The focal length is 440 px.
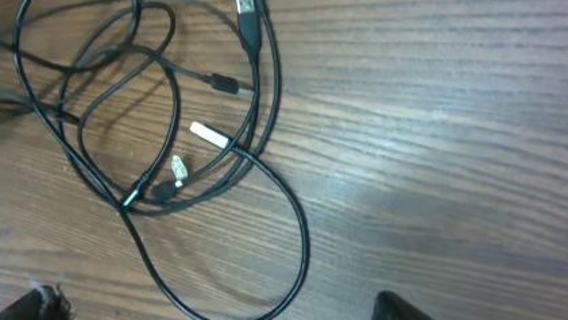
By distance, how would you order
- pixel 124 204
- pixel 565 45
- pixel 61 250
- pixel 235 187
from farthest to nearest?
pixel 61 250, pixel 124 204, pixel 235 187, pixel 565 45

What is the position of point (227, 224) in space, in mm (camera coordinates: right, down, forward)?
(-43, 48, 324)

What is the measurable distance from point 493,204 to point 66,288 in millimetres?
338

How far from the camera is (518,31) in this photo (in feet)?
0.898

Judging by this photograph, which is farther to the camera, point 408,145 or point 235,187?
point 235,187

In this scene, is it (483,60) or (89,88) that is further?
(89,88)

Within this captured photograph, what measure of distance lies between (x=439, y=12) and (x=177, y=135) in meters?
0.200

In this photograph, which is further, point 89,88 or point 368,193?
point 89,88

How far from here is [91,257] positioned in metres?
0.359

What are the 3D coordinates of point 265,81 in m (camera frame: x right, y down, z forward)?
(-0.015, -0.057, 0.317)

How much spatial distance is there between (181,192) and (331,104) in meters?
0.132

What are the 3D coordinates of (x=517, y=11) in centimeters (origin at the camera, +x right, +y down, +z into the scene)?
(13.5, -8.7, 27.4)

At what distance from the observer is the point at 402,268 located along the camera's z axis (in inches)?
11.46

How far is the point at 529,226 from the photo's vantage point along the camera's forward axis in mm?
273

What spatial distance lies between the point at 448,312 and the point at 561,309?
58 millimetres

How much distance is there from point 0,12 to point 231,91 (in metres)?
0.262

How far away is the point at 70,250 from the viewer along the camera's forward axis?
36.5cm

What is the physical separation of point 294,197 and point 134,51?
0.178 m

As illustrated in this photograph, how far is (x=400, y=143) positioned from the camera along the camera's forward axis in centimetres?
29.1

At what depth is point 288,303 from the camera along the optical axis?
31.0cm

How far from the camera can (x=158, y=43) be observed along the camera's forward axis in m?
0.341

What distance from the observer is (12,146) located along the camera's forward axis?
0.384 meters

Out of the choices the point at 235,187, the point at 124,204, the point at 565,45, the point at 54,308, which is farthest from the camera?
the point at 124,204
